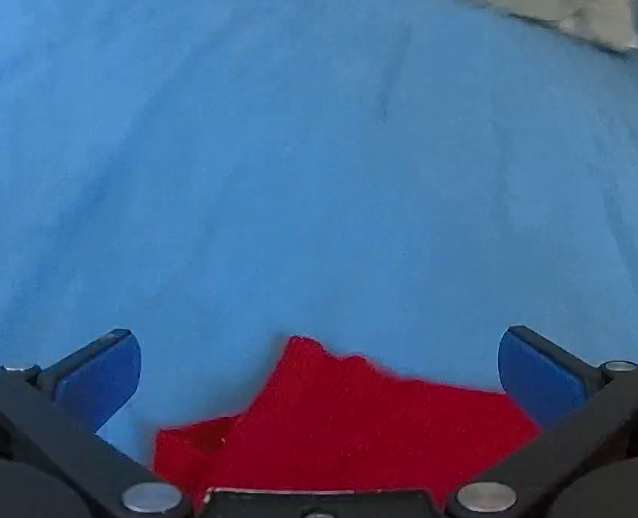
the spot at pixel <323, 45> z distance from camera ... 57.9 cm.
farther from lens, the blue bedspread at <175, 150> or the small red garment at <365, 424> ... The blue bedspread.
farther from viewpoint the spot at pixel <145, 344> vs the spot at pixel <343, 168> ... The spot at pixel <343, 168>.
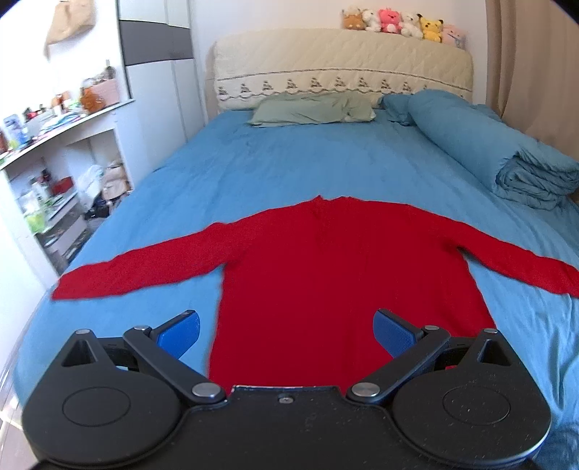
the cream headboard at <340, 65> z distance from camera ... 148.0 cm.
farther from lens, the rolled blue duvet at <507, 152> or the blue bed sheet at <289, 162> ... The blue bed sheet.
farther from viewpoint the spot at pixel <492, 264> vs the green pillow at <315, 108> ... The green pillow at <315, 108>.
